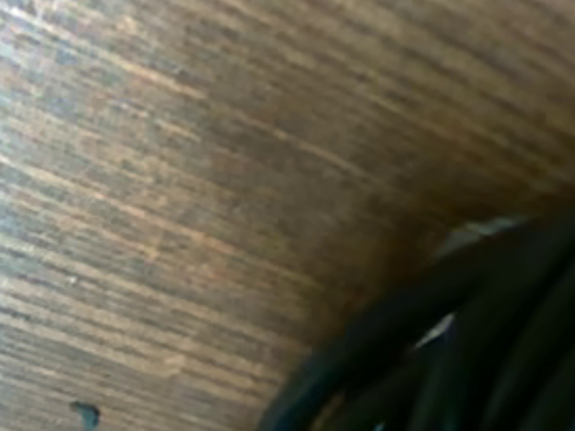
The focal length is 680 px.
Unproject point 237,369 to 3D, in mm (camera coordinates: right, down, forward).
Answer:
(-7, 20, 87)

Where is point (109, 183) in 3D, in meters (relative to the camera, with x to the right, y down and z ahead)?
(-0.020, -0.004, 0.077)

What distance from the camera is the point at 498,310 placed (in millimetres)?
75

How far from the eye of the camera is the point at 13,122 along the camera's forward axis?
0.243ft

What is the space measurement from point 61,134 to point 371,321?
42mm

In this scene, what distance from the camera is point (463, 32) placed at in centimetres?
7.8

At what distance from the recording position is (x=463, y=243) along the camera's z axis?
0.280ft

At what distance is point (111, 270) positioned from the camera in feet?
0.265

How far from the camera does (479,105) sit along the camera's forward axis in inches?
3.17

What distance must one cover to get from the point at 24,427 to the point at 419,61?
0.067m

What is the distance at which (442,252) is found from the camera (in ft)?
0.281

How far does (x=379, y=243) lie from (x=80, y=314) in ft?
0.124

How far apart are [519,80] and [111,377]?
6.1 cm

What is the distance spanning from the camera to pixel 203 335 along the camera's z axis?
0.279ft

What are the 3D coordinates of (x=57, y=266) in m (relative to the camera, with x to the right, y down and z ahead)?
(-0.027, 0.006, 0.080)

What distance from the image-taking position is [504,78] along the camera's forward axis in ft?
0.262
